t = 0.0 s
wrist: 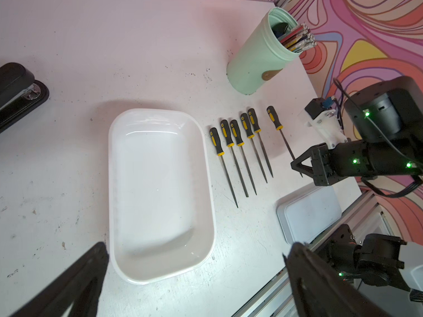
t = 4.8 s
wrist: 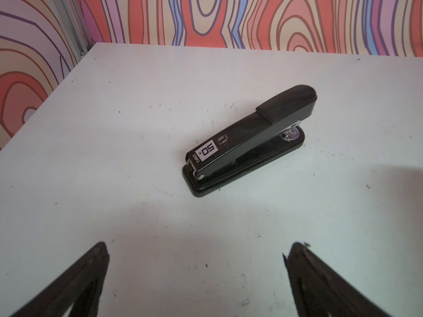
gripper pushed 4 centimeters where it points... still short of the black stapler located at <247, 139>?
yes

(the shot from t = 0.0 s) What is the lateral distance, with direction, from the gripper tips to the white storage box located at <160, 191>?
left by 6.9 centimeters

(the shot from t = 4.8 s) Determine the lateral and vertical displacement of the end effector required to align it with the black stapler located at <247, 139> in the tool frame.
right by 4.7 centimeters / up by 1.6 centimeters

